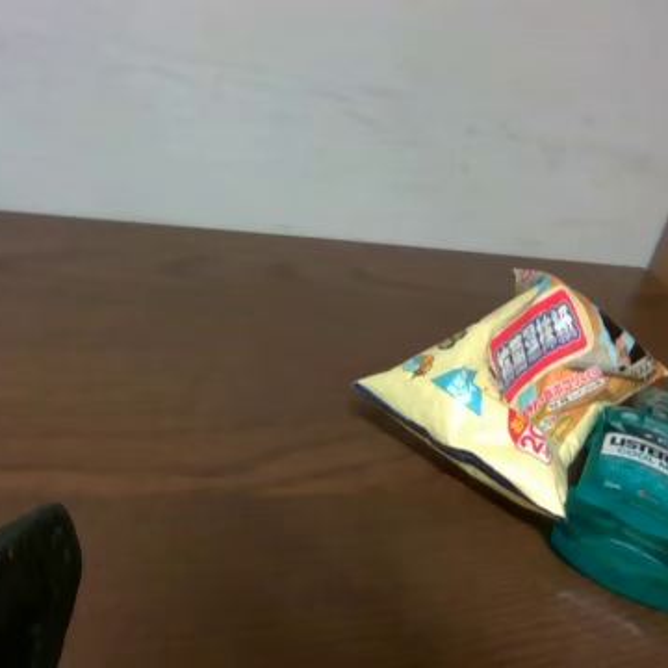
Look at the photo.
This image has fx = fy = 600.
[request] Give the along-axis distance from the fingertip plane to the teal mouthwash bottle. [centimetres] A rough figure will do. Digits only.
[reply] 16
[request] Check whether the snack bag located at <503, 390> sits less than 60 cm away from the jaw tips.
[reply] Yep.
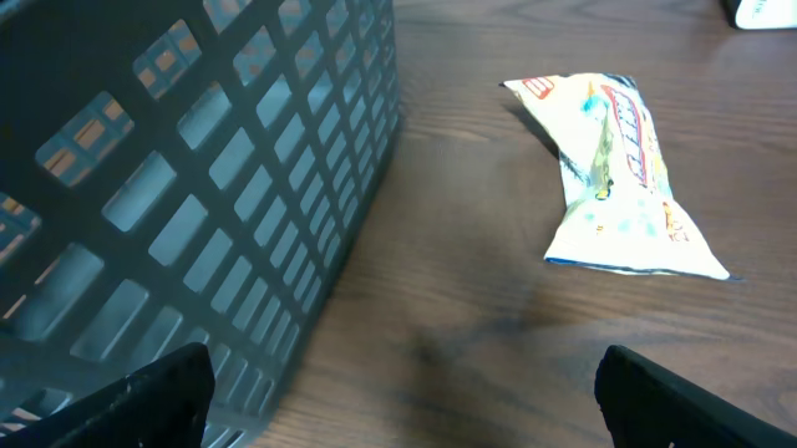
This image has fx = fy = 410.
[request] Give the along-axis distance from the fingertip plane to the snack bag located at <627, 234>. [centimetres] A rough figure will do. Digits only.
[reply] 19
